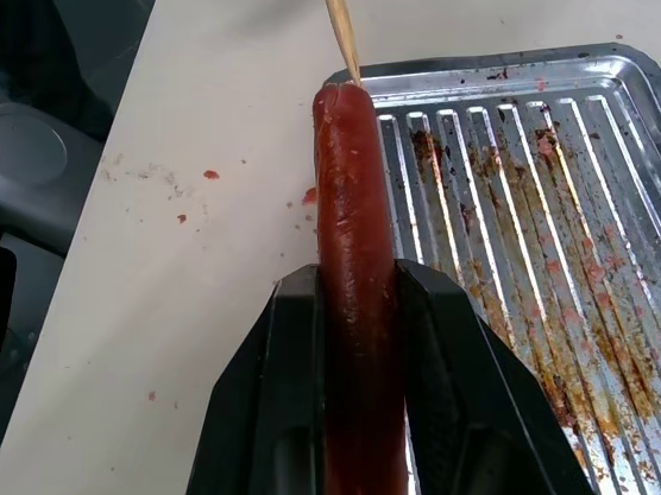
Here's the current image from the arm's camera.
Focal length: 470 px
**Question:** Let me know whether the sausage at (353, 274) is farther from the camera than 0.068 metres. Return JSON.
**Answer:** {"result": true}

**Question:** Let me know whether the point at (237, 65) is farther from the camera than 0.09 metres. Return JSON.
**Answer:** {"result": true}

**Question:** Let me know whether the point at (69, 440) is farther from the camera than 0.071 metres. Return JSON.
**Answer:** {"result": true}

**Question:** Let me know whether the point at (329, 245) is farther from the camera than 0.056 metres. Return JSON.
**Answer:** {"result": true}

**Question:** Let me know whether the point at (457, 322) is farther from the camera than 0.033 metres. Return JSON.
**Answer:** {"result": true}

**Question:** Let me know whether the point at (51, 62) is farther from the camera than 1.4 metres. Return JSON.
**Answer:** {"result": false}

